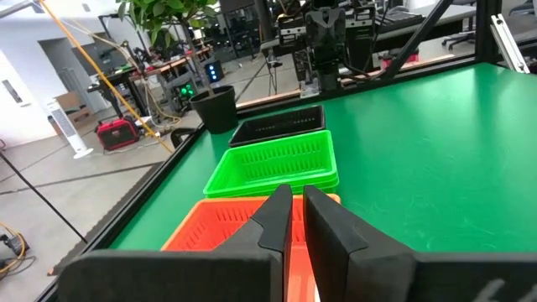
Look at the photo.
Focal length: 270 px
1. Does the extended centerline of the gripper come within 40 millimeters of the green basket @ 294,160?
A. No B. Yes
A
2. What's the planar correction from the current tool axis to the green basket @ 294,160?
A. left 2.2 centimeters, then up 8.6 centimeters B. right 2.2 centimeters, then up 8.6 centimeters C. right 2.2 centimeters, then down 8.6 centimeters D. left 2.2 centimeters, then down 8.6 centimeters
C
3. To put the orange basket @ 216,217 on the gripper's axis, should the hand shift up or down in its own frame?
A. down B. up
A
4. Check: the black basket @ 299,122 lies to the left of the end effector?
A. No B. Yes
A
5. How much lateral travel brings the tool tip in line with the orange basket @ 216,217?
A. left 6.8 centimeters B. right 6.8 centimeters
A
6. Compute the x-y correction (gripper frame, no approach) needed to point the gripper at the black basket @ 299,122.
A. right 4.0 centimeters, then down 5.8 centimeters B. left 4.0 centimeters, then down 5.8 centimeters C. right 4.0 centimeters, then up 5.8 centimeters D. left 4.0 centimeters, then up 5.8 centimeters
A
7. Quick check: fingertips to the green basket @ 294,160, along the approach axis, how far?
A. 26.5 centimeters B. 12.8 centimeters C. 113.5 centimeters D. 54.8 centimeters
A
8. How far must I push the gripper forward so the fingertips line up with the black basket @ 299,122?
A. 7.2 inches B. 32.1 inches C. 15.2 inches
C
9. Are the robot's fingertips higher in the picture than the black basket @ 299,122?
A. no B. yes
A
